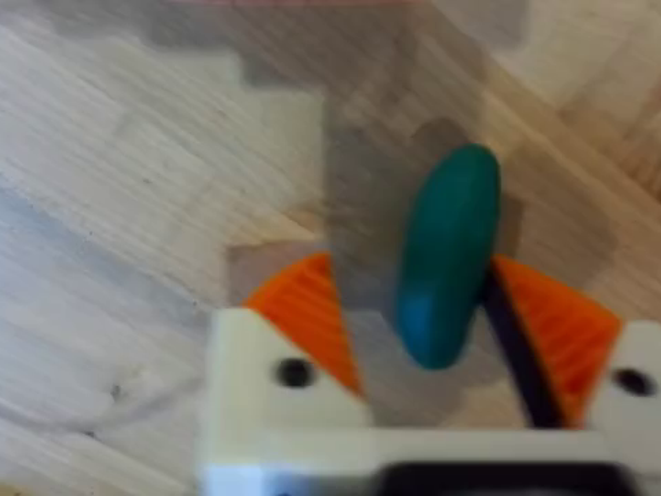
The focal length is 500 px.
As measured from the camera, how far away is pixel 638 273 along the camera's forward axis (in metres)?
0.227

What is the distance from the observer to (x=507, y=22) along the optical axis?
0.606 ft

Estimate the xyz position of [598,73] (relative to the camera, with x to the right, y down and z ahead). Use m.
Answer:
(0.098, -0.064, 0.195)

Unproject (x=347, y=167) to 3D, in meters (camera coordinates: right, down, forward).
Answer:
(0.006, -0.031, 0.195)

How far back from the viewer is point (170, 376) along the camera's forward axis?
0.215 meters

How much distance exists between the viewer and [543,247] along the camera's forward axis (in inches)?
8.53

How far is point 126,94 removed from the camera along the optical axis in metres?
0.175

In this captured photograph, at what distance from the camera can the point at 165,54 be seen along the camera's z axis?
0.172 m

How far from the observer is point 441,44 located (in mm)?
184

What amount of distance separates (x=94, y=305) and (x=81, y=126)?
72 mm

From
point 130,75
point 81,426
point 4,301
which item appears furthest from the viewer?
point 81,426

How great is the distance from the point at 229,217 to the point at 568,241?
0.459ft

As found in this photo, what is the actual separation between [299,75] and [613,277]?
0.519ft

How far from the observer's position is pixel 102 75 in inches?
6.76

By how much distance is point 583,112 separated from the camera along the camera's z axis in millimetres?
199

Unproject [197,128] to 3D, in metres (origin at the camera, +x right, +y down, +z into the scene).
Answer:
(-0.049, -0.044, 0.182)

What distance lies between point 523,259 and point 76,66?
0.189 meters

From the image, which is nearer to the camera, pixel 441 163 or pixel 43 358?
pixel 441 163

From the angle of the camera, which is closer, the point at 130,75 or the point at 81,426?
the point at 130,75

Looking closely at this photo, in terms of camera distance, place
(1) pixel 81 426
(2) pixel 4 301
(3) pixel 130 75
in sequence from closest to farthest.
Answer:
(3) pixel 130 75 < (2) pixel 4 301 < (1) pixel 81 426

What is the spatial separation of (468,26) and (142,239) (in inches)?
5.69

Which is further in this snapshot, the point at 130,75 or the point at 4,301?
the point at 4,301

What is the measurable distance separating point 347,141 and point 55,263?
0.125m
